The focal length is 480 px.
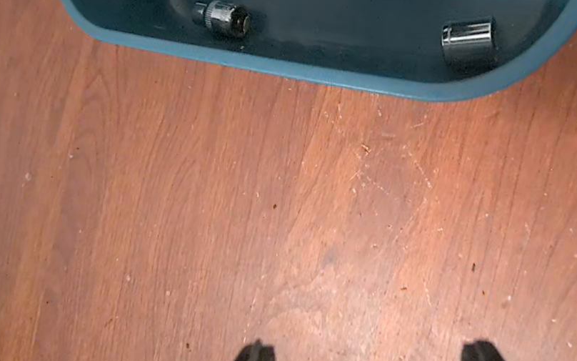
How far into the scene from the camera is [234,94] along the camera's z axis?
269mm

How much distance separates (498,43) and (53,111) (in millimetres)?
293

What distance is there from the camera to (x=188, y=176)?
11.45 inches

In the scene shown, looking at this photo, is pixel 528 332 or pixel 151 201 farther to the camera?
pixel 151 201

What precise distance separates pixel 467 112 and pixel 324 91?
0.073 meters

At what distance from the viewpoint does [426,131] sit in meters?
0.210

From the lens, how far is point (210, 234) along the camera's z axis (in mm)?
285

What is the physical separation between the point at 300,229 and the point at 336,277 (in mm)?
29

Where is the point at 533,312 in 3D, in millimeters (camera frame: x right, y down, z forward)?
(102, 51, 192)

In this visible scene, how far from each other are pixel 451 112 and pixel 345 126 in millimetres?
53

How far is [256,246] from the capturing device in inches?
10.57

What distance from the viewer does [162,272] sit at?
0.307 metres

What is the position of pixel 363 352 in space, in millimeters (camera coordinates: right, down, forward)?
(37, 74, 239)

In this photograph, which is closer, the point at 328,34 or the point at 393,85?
the point at 393,85

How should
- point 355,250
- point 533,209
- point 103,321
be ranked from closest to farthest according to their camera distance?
point 533,209 → point 355,250 → point 103,321

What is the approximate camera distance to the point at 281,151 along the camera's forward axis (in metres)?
0.255

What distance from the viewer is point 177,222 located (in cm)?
29.8

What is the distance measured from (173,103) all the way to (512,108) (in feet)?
0.626

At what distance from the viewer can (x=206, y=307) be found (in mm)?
290

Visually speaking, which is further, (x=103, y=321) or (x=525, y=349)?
(x=103, y=321)

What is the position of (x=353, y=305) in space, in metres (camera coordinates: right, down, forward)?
(0.033, 0.054, 0.239)

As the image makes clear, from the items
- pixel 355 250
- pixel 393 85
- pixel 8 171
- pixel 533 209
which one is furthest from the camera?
pixel 8 171

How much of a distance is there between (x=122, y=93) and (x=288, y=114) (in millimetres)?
122
